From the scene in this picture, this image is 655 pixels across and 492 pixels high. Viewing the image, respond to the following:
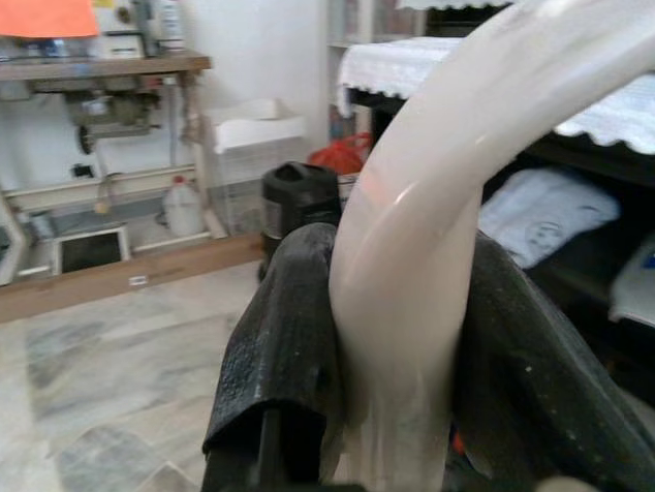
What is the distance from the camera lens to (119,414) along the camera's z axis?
1.023 meters

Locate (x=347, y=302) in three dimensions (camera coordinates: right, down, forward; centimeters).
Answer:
(0.3, 0.8, 6.0)

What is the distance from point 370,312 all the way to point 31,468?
1.174m

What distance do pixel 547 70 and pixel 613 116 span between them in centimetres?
69.1

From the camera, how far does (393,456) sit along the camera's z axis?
7.3 cm

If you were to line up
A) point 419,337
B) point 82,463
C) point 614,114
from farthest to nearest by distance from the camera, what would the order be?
point 82,463, point 614,114, point 419,337

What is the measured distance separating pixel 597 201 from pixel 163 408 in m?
1.052

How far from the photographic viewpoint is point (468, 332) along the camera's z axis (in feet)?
0.213

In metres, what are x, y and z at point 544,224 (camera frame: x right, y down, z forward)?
(0.379, -0.037, 0.728)

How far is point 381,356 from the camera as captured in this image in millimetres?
64

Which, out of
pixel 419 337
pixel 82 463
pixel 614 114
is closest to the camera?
pixel 419 337

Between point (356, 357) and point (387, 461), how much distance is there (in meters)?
0.023

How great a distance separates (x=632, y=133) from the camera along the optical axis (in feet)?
1.976

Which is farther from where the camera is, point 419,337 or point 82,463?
point 82,463

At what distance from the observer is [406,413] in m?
0.069

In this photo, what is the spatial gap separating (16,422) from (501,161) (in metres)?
1.292

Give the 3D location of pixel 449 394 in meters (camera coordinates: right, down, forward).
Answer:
(0.021, 0.025, 0.070)

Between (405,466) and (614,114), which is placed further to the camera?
(614,114)

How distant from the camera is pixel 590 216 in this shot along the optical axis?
74.1cm

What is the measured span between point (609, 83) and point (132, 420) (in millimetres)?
1163

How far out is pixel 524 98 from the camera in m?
0.075

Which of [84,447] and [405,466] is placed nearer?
[405,466]

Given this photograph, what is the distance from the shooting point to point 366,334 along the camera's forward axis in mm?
62
